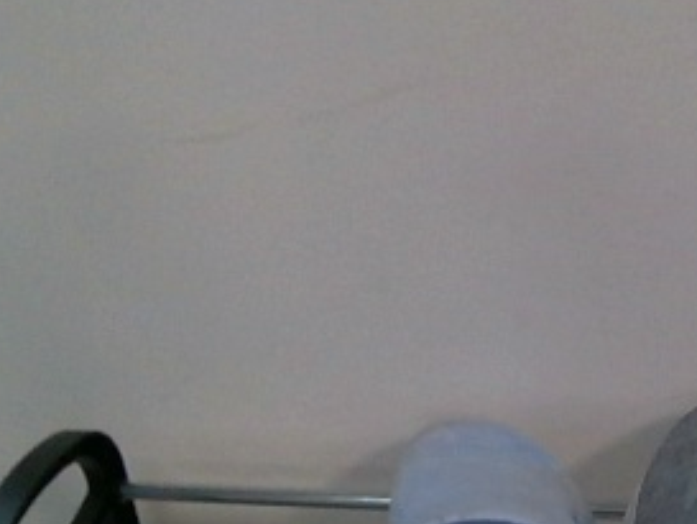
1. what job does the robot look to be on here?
Can't tell for sure, but it may be placing or picking items at a rack against a wall.
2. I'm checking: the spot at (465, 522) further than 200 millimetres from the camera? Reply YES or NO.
YES
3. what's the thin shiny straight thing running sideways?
a metal rod
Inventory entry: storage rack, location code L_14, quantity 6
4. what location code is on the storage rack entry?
The location code is L_14.
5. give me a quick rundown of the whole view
Mostly a plain, pale wall with a faint streak across it. Along the bottom there's a thin metal rod, a curved black piece and a couple of rounded items, all cut off by the frame.
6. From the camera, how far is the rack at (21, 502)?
456 millimetres
